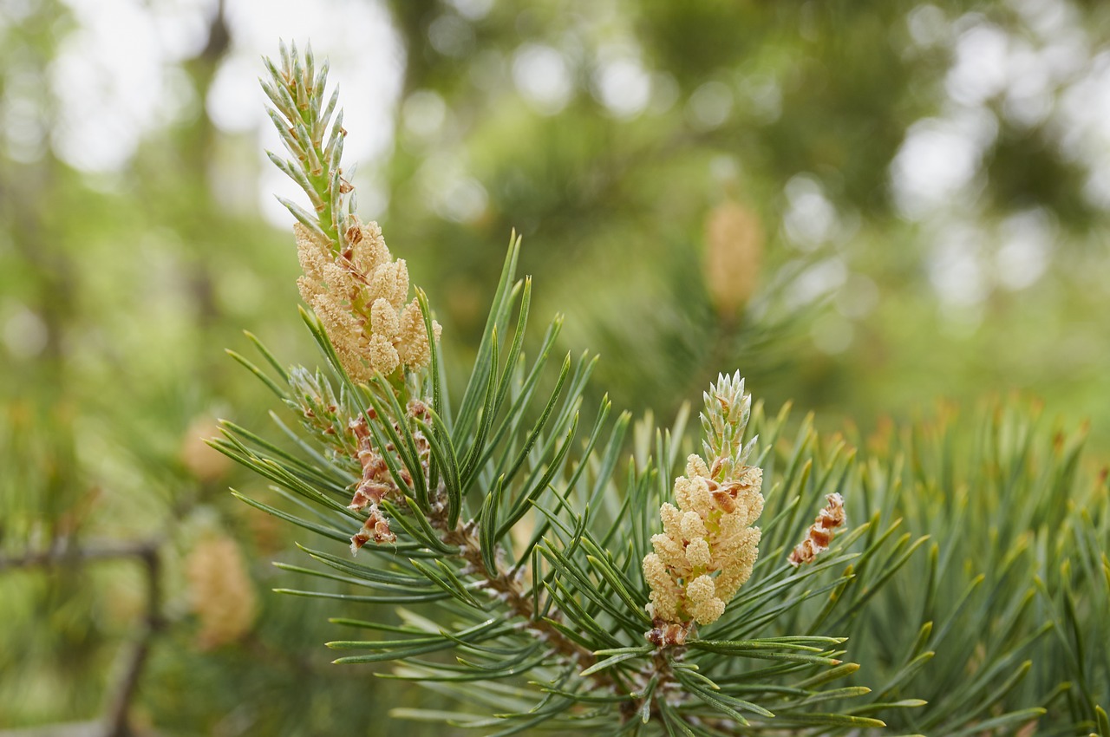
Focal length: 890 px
<question>From the camera, how far is the yellow pollen cone cluster located at (704,544)?</question>
<answer>~15.0 centimetres</answer>
<question>Looking at this photo, what's the depth of the surface at (349,303)?</question>
<answer>~15.4 centimetres</answer>
<question>What's the distance to the surface at (715,479) from the camera position?</question>
<answer>~15.2 centimetres</answer>
<question>what depth is the surface at (696,566) at</question>
<answer>~15.5 centimetres</answer>
<question>Where along the depth axis is the surface at (380,313), counting from the camera?</question>
<answer>~15.0 centimetres</answer>
<question>what is distance between the surface at (380,313) and the yellow pollen cone cluster located at (704,544)</question>
<answer>~6.7 centimetres</answer>
